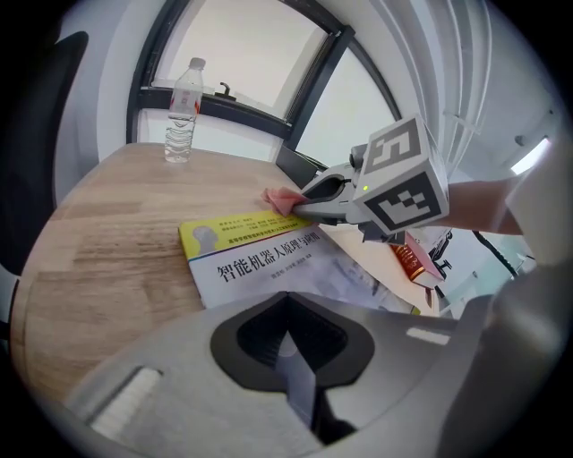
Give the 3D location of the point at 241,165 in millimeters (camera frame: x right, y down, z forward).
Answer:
(-129, -177, 362)

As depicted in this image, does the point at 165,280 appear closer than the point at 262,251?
Yes

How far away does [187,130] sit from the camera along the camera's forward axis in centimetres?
20.4

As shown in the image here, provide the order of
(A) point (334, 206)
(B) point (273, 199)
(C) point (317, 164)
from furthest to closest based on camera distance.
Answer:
(C) point (317, 164), (B) point (273, 199), (A) point (334, 206)

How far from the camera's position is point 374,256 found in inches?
10.77

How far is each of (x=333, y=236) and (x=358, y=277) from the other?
0.347 ft

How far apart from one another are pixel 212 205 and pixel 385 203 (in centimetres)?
21.0

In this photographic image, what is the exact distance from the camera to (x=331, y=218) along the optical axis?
0.586 ft

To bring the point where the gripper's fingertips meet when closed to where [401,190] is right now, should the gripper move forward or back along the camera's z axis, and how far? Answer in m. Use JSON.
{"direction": "back", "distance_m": 0.031}

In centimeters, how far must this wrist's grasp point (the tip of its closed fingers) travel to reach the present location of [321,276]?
4.9

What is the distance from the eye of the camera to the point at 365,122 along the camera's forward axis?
39.60 inches

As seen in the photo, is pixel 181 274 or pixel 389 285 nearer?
pixel 181 274

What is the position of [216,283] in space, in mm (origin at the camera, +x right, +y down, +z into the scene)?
(-56, 45, 96)

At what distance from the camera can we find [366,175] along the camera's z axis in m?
0.101

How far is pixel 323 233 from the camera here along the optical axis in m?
0.212

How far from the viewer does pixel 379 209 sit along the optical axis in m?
0.100

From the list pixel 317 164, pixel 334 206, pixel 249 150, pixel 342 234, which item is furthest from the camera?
pixel 249 150

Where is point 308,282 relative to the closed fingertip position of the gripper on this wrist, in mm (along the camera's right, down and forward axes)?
(15, 4, 24)

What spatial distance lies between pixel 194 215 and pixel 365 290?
24.5 centimetres

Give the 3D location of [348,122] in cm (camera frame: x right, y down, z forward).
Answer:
(54.1, -90.0, 93.6)

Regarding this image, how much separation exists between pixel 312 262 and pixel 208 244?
116mm

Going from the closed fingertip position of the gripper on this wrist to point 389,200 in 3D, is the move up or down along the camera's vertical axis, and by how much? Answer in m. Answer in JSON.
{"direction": "up", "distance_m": 0.074}

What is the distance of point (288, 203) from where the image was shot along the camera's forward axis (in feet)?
0.687

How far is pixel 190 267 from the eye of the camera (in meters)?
0.096

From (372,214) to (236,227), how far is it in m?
0.140

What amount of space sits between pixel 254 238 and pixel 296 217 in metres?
0.088

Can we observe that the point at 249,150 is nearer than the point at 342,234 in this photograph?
No
